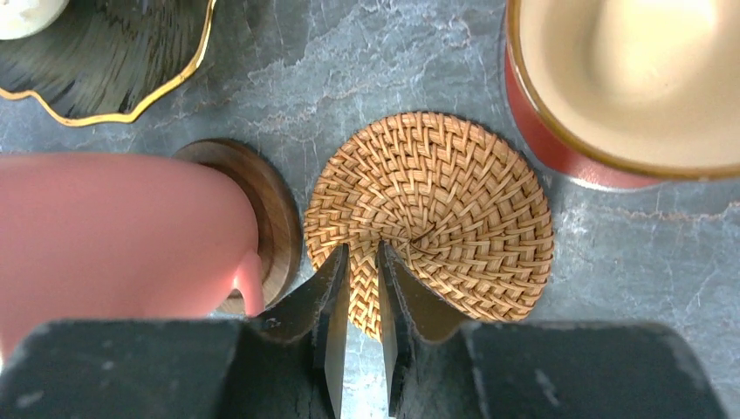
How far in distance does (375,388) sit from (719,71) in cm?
16.8

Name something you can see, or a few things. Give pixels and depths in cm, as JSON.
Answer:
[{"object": "woven coaster", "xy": [436, 209], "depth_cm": 14.3}, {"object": "small brown mug", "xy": [628, 78], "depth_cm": 10.9}]

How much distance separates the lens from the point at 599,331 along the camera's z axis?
0.112 ft

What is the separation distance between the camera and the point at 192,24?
0.142 m

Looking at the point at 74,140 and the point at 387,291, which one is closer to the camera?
the point at 387,291

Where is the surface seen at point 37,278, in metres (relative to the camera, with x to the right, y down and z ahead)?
(-0.087, 0.018, 0.098)

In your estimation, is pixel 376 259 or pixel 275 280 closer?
pixel 376 259

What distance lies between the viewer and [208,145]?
179 mm

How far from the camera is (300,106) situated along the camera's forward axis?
162 mm

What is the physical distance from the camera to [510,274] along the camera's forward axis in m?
0.137

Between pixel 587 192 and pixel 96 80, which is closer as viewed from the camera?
pixel 587 192

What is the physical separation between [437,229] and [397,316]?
65 millimetres

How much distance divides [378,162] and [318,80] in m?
0.043

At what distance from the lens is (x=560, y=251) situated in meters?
0.133

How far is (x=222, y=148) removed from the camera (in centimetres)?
17.5

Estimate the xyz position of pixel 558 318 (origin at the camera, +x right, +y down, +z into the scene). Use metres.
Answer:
(0.070, 0.039, 0.138)

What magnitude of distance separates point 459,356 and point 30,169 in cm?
14.3

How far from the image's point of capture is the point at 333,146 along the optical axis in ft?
0.522
